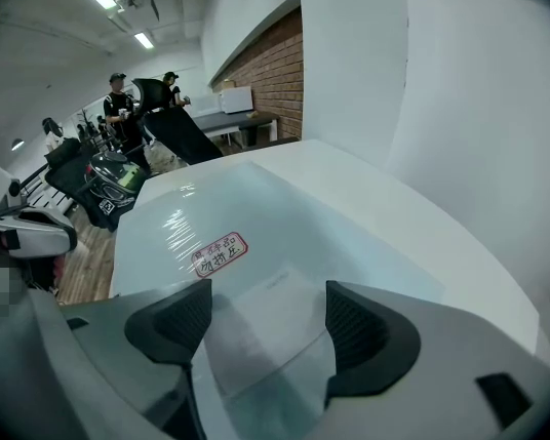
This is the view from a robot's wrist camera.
Checking: how far is the spot at pixel x=183, y=159 from my camera right now?
=> about 63.1 centimeters
camera to the spot at pixel x=200, y=143 longer than camera to the spot at pixel x=367, y=161?
=> yes
How far away from the viewer does the spot at pixel x=291, y=130 sit?
=> about 102.2 centimeters
Quick one: depth of the spot at pixel x=324, y=77?
=> about 37.8 centimeters
Depth reading at the spot at pixel x=264, y=170?
=> about 36.3 centimeters
Does the gap between the lens and the spot at pixel x=257, y=64 exceed 220 centimeters?
=> no
Next, the distance between the spot at pixel x=291, y=130 and the spot at pixel x=200, y=143.
=> about 64.8 centimeters
